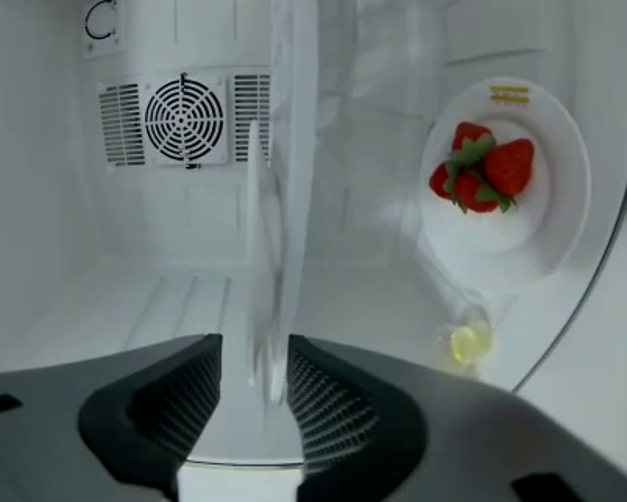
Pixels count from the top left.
The spot at pixel (158,33) has a depth from the camera of 13.5 cm.
The spot at pixel (418,192) lies at roughly 26.3 cm from the camera.
Seen from the camera, of the spot at pixel (325,41) and the spot at pixel (226,256) the further one is the spot at pixel (226,256).
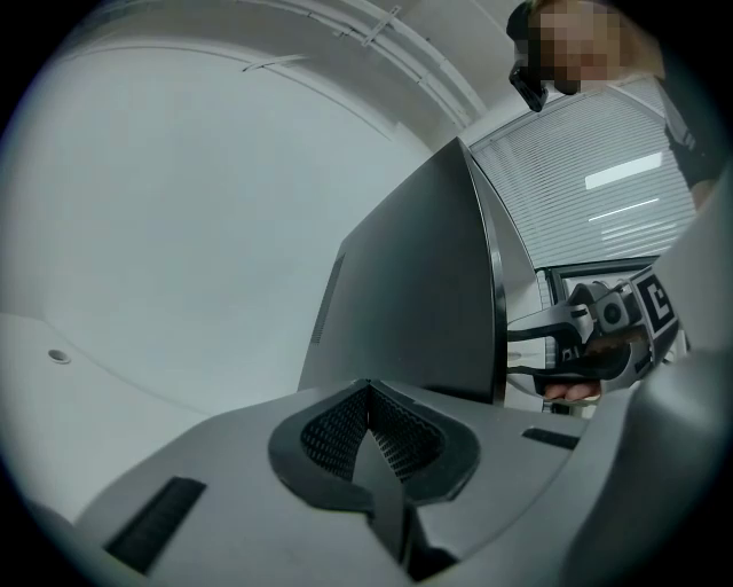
The spot at pixel (386,414) has a depth from the camera of 8.5 cm.
The spot at pixel (249,336) lies at roughly 31.7 cm from the camera.
Seen from the camera, of the spot at pixel (457,364) and the spot at pixel (245,232) the further one is the spot at pixel (245,232).
